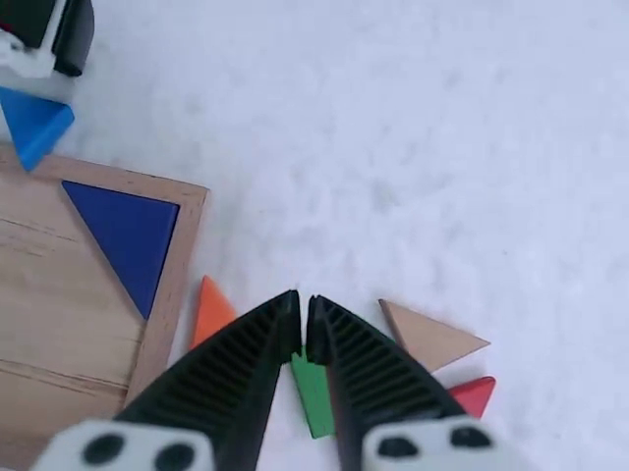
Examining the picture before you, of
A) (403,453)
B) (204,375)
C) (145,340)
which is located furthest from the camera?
(145,340)

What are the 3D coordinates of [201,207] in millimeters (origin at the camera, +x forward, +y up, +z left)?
(185, 12, 51)

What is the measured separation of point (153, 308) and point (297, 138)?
9.1cm

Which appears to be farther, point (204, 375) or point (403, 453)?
point (204, 375)

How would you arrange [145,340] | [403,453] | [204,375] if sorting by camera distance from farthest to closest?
[145,340] → [204,375] → [403,453]

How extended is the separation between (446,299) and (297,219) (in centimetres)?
7.2

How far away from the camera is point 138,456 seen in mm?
70

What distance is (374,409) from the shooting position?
8.5 cm

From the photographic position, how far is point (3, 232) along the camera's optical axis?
178 mm

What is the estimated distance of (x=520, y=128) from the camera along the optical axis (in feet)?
0.647

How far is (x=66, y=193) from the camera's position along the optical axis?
181mm

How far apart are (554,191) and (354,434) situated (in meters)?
0.158

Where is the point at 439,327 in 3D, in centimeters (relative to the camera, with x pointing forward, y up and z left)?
(18.1, -3.7, -4.7)

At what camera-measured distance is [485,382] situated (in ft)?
0.585

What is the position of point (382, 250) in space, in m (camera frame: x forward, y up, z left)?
(0.188, -0.006, -0.025)

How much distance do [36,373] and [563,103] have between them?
24.8 cm

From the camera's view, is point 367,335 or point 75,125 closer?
point 367,335

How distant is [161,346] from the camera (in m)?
0.171

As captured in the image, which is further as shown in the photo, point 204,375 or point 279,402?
point 279,402

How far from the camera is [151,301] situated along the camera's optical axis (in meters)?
0.172

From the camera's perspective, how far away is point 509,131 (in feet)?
0.645

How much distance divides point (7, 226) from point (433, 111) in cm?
18.4

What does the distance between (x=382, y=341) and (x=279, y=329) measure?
28 millimetres
